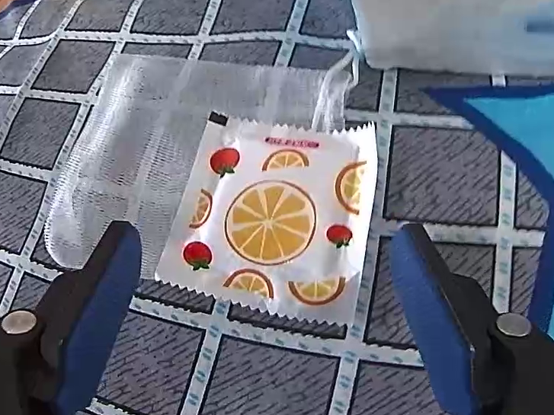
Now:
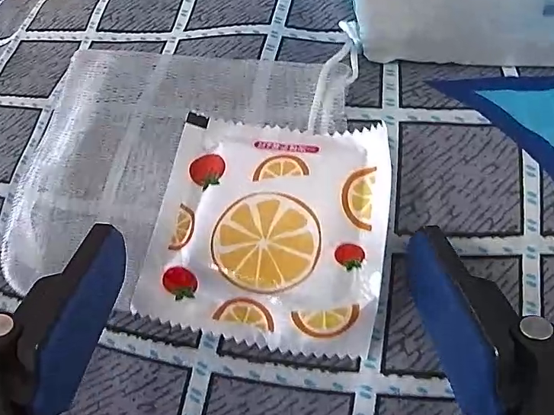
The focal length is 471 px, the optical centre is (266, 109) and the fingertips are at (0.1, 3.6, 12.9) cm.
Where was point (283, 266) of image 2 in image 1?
[284, 243]
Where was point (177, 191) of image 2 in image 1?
[198, 178]
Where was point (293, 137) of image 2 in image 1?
[298, 134]
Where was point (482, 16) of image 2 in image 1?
[471, 32]
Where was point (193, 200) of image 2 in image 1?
[211, 186]
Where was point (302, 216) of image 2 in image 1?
[301, 201]
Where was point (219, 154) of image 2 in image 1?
[235, 147]
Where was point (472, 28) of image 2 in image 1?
[462, 42]
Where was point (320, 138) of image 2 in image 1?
[321, 135]
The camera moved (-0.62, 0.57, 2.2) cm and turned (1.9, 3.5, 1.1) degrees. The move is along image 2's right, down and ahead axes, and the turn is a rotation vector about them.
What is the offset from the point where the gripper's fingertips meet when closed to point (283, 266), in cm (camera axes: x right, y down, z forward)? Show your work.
In image 1: (284, 243)
Lens distortion: small
With the camera's turn undone = (284, 243) rotated by (-1.9, -3.5, -1.1) degrees = (258, 260)
Disparity in x = 258 - 283 = -25 px
Pixels from centre = 258 - 266 = -8 px
Depth = (focal length * move right - pixels from centre * move ahead) / disparity = (471 * (-0.62) - (-8) * 2.2) / (-25) = (-292.02 - (-17.6)) / (-25) = -274.42 / (-25) = 11.0 cm
Right of the camera = (x - centre x) * depth / focal length = (283 - 266) * 11.0 / 471 = 0.4 cm
Down from the camera = (y - centre y) * depth / focal length = (266 - 109) * 11.0 / 471 = 3.7 cm
From the fingertips = (right, down, depth) - fingertips = (0.4, 3.7, 11.0) - (0.1, 3.6, 12.9) = (0.3, 0.1, -1.9) cm
Between the fingers? yes
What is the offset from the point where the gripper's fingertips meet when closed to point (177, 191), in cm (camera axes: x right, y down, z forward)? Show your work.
In image 1: (198, 178)
Lens distortion: small
With the camera's turn undone = (198, 178) rotated by (-1.9, -3.5, -1.1) degrees = (169, 196)
Disparity in x = 169 - 177 = -8 px, too small to triangulate
Depth by eye ~ 13.3 cm
Right of the camera = (x - centre x) * depth / focal length = (177 - 266) * 13.3 / 471 = -2.5 cm
Down from the camera = (y - centre y) * depth / focal length = (191 - 109) * 13.3 / 471 = 2.3 cm
From the fingertips = (right, down, depth) - fingertips = (-2.5, 2.3, 13.3) - (0.1, 3.6, 12.9) = (-2.6, -1.3, 0.4) cm
Between the fingers? maybe
